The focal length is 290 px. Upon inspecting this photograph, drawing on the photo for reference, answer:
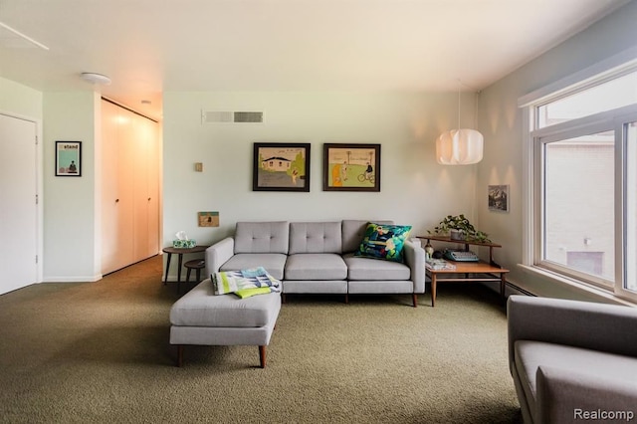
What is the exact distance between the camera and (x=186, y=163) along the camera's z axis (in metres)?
3.88

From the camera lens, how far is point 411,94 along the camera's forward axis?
12.7 feet

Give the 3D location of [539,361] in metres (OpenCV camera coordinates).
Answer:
(0.97, 0.66, 1.29)

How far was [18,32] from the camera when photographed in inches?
95.0

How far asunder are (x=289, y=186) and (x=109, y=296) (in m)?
2.41

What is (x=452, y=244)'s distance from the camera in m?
3.91

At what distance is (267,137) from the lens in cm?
388

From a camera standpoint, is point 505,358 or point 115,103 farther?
point 115,103

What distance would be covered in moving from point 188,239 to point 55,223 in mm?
1726

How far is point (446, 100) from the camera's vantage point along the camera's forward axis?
12.8 feet

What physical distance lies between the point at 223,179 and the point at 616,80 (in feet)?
12.8

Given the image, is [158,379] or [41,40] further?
[41,40]

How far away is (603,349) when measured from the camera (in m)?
1.40

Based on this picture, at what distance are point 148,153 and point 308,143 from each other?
3032 millimetres

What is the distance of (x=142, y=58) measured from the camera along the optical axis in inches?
114

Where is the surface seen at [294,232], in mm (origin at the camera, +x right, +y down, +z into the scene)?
(-303, 254, 3654)

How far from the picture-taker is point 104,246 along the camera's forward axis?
4051 mm

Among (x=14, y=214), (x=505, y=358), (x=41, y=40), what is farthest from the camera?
(x=14, y=214)

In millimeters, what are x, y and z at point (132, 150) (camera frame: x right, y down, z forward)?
(-2920, -963, 4621)

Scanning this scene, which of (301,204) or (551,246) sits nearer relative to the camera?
(551,246)

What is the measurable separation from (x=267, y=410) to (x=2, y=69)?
14.2 ft

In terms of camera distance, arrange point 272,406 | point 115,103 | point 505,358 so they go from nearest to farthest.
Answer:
point 272,406
point 505,358
point 115,103

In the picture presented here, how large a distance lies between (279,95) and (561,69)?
2.96 metres
